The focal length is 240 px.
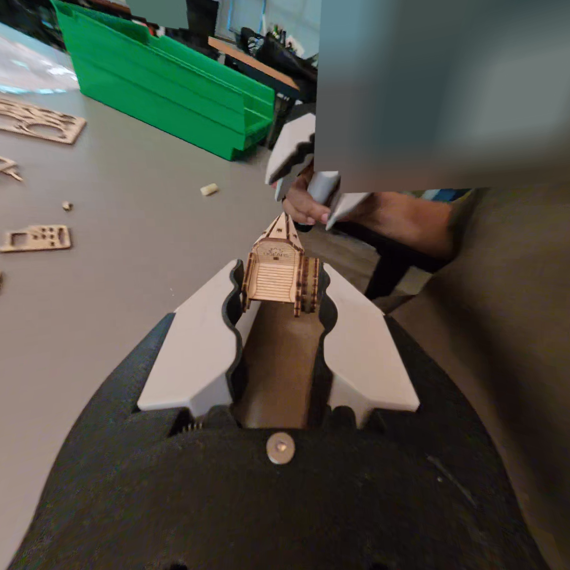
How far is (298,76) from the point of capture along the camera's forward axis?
4.285 ft

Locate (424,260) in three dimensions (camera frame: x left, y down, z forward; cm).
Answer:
(-22.0, -3.8, 37.8)

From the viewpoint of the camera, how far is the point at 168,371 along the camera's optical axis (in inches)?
2.76

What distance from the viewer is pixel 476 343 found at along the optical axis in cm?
16.9

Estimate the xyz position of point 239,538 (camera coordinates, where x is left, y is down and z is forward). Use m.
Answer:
(0.007, 0.041, 0.039)

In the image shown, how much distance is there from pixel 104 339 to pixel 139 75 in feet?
1.367

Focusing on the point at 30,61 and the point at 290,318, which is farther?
the point at 30,61

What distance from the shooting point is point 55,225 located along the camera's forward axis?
0.200 metres

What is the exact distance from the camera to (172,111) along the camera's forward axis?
0.385 m

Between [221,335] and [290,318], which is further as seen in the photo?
[290,318]

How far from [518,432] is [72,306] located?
10.87 inches

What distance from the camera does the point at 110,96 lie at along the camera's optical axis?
0.389 meters

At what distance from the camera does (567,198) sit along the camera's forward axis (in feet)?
0.498

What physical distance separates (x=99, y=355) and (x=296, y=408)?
0.130m

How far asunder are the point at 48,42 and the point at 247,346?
3.897 meters

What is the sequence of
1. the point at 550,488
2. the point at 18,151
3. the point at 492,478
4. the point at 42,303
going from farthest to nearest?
the point at 18,151
the point at 42,303
the point at 550,488
the point at 492,478

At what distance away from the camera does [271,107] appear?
51.6cm

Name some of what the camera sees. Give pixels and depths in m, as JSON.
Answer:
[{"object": "green bin", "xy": [160, 86], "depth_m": 0.364}, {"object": "grey table", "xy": [139, 215], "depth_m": 0.244}]
